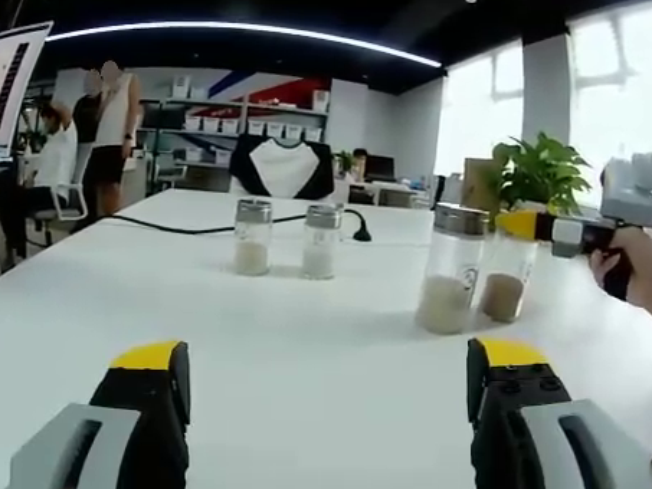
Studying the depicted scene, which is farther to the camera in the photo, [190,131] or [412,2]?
[190,131]

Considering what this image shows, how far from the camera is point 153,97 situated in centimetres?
398.5

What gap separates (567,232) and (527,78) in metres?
3.124

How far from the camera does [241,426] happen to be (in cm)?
14.7

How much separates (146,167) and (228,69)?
211.2 cm

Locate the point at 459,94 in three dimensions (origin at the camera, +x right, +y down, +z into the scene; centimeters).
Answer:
(178.2, -194.9, 340.4)

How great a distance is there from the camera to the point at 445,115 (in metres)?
3.748

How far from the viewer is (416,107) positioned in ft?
14.453

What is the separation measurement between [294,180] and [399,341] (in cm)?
115.3

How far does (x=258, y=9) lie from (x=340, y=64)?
2.049m

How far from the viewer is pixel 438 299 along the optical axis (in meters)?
0.271

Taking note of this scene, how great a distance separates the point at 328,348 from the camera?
0.241m

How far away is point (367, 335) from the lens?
0.266 metres

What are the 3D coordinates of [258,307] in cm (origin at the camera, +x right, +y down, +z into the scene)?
(-6.7, 6.3, 29.6)

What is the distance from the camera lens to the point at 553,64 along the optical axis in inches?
72.91

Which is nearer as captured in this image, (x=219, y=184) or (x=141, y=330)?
(x=141, y=330)

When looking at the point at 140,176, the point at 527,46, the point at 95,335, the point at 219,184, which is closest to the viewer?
the point at 95,335

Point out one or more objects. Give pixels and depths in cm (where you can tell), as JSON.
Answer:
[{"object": "taller jar", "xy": [449, 273], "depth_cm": 26.2}, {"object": "bare table", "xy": [292, 330], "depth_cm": 26.4}, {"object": "black cable", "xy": [177, 229]}]
